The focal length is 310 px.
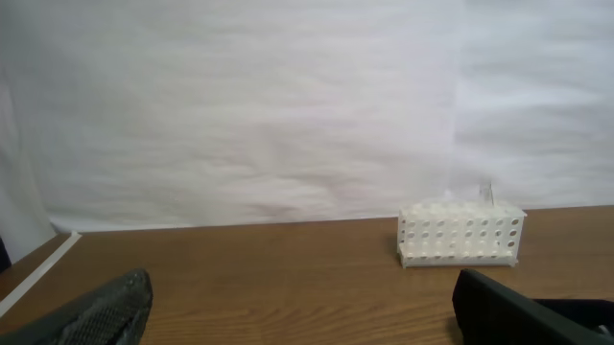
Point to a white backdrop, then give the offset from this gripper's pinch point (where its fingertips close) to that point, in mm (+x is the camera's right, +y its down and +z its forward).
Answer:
(241, 106), offset (-118, -169, 525)

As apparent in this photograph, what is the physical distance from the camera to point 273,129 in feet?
2.079

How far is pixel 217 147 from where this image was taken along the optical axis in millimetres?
649

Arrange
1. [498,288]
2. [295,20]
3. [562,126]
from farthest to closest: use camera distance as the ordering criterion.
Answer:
[562,126], [295,20], [498,288]

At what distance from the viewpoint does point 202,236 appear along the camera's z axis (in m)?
0.658

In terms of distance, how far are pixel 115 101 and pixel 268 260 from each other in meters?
0.444

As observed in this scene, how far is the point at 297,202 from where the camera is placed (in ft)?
2.236

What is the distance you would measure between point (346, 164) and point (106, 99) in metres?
0.509

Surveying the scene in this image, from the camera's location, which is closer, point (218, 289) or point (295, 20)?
point (218, 289)

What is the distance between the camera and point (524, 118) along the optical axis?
612 mm

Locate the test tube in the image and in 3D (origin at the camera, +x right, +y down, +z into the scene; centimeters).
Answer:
[488,193], at (40.5, 4.2, 66.3)

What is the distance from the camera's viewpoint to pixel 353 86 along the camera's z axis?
1.979 ft

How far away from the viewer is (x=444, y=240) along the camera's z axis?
490mm

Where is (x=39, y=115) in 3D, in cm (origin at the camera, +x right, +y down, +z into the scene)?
(-54.3, -12.1, 64.3)

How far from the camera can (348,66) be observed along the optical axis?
0.593 meters

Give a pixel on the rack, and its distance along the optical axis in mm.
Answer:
[460,235], 485 mm

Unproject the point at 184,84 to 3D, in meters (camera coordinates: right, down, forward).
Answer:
(-0.228, -0.175, 0.612)

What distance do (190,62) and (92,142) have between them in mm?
278

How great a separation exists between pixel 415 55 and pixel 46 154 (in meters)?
0.796

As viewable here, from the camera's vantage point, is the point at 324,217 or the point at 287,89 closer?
the point at 287,89

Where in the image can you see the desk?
(241, 279)
